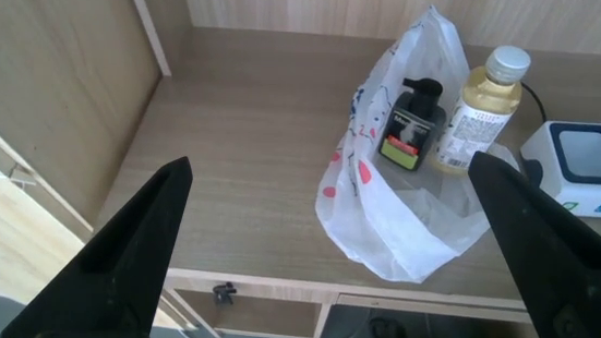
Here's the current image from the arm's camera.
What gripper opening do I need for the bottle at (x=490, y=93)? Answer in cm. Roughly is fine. 6 centimetres
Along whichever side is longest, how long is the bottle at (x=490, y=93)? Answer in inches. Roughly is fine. 7 inches
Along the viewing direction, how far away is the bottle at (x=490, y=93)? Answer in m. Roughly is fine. 0.39 metres
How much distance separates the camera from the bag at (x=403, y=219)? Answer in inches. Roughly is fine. 14 inches
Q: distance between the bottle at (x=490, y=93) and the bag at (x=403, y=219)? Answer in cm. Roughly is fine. 17 centimetres
